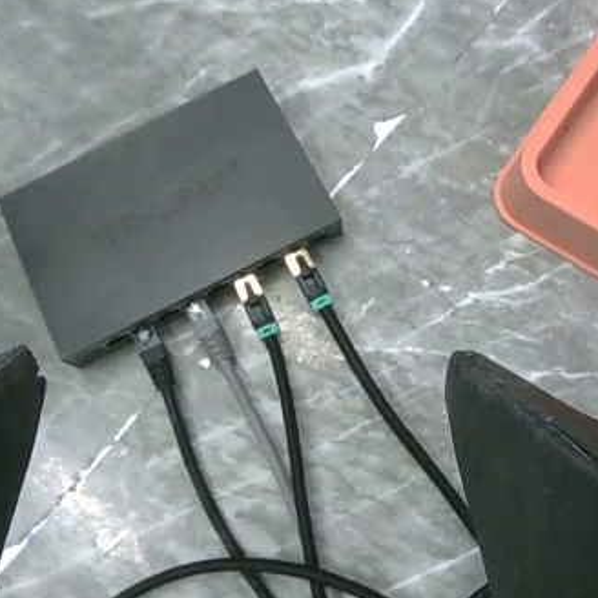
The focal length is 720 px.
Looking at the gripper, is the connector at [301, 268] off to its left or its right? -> Right.
